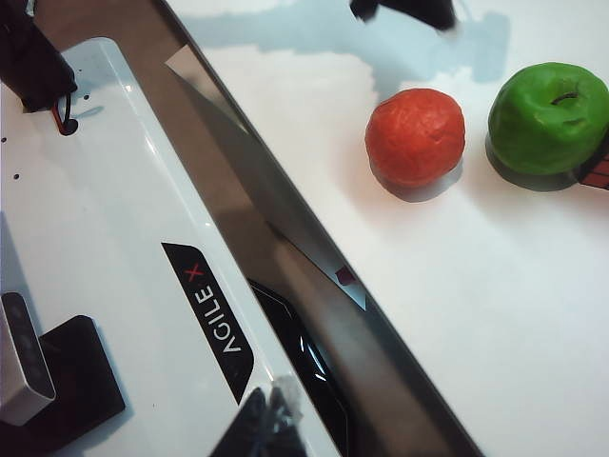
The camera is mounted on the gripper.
> What width must the gripper clear to close on the orange near [416, 136] (cm)?
6.9
> How much distance separates the camera from the orange near [416, 136] (cm)?
29.6
